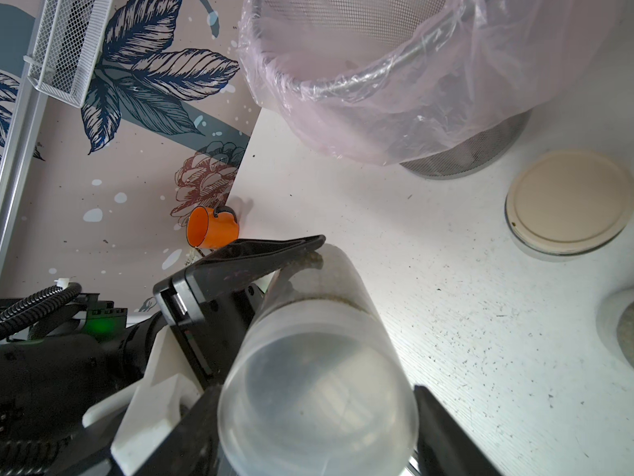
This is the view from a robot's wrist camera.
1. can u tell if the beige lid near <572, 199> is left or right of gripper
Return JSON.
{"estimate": "right"}
